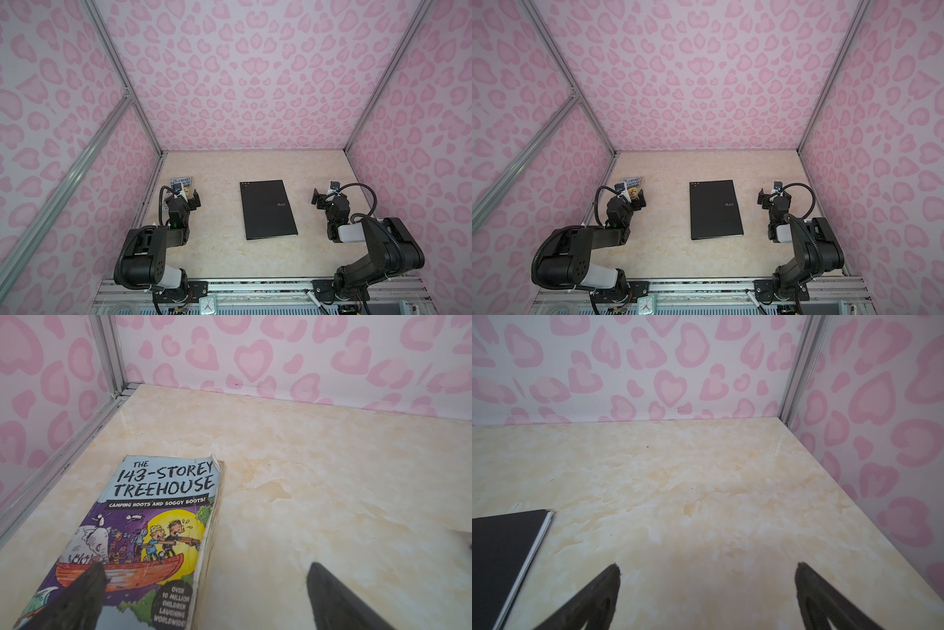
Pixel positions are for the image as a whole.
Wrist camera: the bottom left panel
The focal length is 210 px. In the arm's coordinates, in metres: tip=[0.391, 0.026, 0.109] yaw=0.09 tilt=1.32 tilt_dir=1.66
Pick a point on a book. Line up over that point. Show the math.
Book: at (159, 520)
Going straight down, the gripper lands at: (199, 619)
Gap right in the image: about -0.037 m
Gap up in the image: about 0.071 m
Image right, in the arm's axes = (cos(yaw), sin(yaw)) = (cos(0.09), sin(0.09)) = (0.996, 0.090)
Image up, in the arm's axes = (-sin(yaw), cos(yaw)) = (-0.090, 0.996)
Move = gap right * image right + gap up * image up = -0.037 * (0.996, 0.090) + 0.071 * (-0.090, 0.996) = (-0.043, 0.067) m
Goal = tip + move = (0.391, 0.026) + (-0.043, 0.067) = (0.348, 0.093) m
Length of the move = sqrt((-0.043)^2 + 0.067^2) = 0.080 m
Lined up to begin with (within 0.02 m)? 0.080 >= 0.02, so no
